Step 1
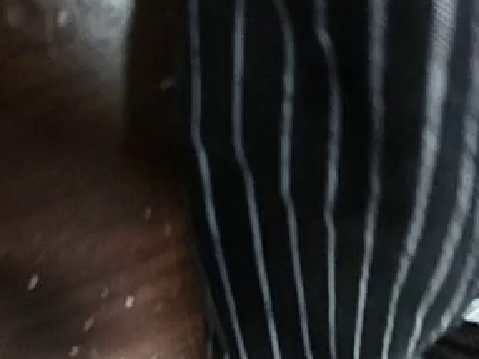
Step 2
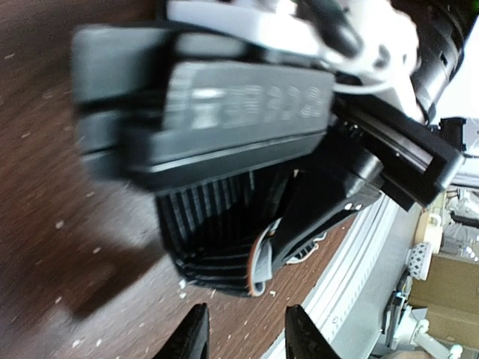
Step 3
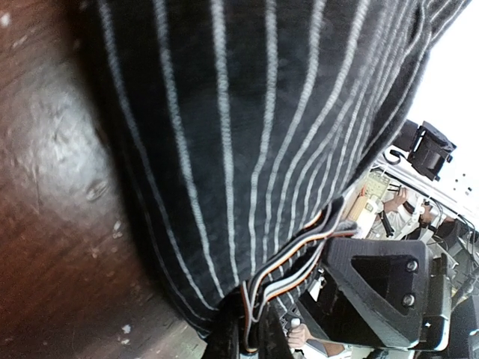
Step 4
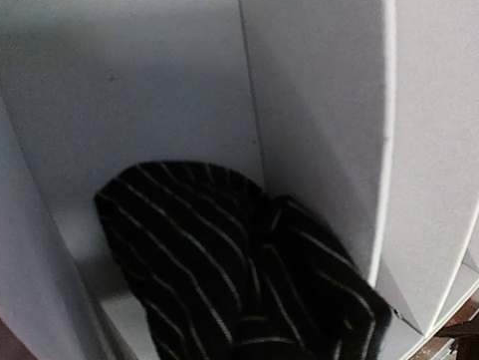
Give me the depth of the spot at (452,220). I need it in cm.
10
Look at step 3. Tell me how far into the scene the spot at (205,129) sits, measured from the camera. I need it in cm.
4
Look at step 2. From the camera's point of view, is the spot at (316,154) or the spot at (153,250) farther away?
spot at (153,250)
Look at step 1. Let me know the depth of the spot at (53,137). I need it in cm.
6
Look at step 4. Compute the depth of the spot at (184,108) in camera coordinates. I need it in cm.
8
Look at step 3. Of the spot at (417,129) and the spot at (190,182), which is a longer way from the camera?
spot at (417,129)
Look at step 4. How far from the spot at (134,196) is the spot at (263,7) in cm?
5
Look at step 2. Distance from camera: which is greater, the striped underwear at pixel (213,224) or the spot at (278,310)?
spot at (278,310)
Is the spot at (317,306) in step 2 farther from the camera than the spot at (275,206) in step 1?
yes
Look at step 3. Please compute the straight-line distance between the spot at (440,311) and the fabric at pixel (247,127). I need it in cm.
14
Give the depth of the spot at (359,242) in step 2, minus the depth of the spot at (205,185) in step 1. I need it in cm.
23
